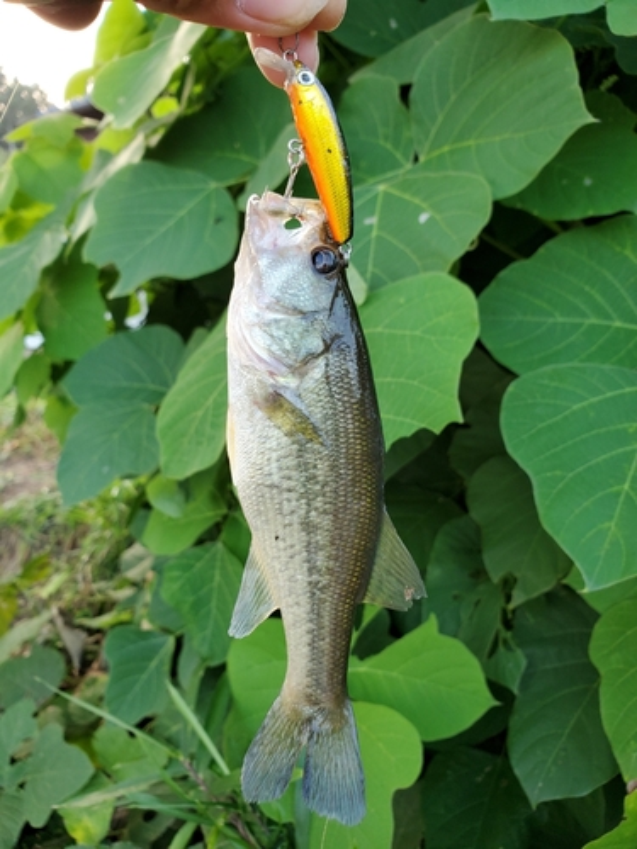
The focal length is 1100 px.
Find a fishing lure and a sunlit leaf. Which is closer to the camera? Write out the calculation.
Fishing lure: at (318, 140), depth ≈ 27.0 cm
Sunlit leaf: at (496, 102), depth ≈ 40.0 cm
Comparison: 27.0 < 40.0
Answer: fishing lure
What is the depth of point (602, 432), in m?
0.363
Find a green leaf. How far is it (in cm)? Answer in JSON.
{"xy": [558, 703], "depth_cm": 42.5}
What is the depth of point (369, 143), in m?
0.428
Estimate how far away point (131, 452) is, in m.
0.466
